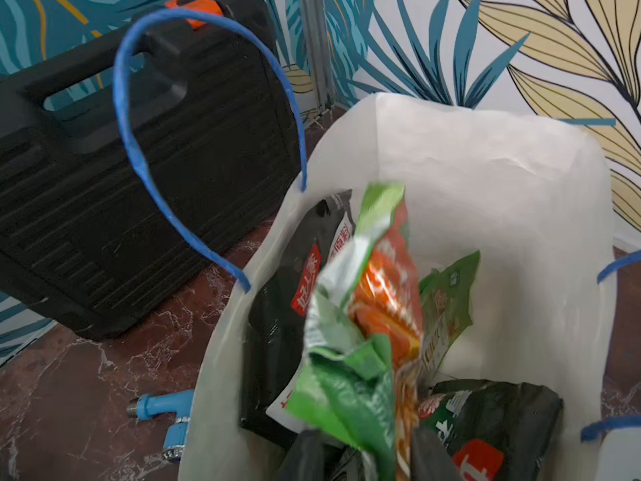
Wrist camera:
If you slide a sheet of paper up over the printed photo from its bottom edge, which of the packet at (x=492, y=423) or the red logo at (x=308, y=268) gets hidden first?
the packet
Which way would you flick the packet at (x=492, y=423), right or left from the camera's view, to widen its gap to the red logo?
right
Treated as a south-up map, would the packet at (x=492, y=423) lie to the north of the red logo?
yes
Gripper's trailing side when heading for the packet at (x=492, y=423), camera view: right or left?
left
